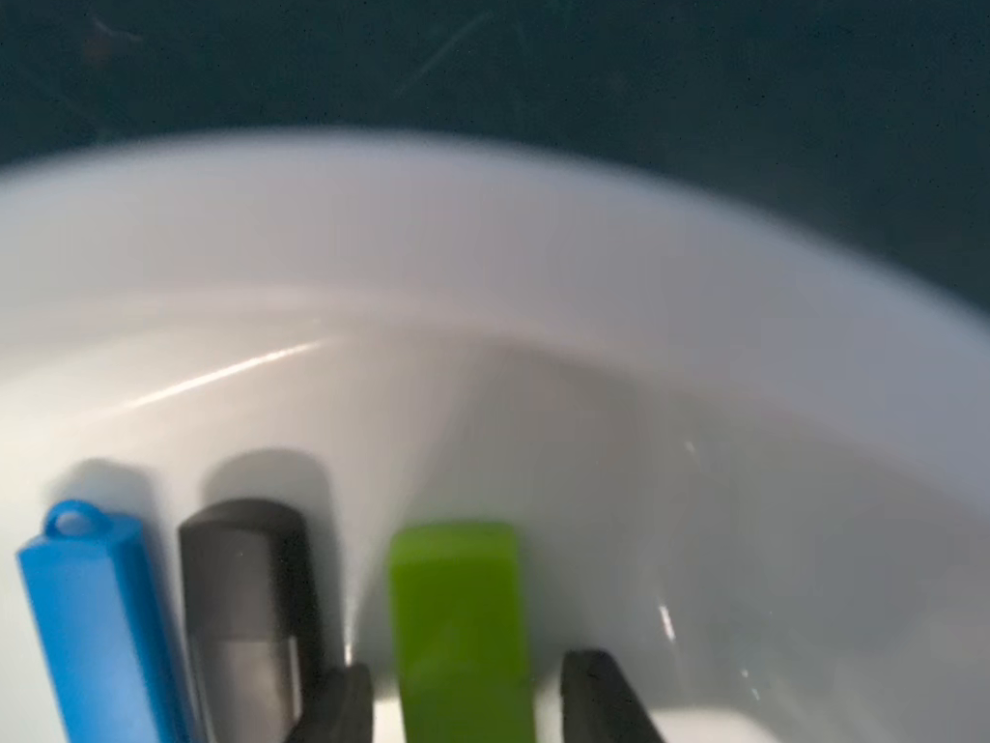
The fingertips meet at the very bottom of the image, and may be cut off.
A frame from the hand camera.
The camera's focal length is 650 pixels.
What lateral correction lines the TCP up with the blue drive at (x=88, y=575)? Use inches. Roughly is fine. 2 inches to the left.
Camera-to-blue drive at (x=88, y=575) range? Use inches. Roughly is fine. 3 inches.
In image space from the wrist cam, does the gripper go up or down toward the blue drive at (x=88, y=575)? Up.
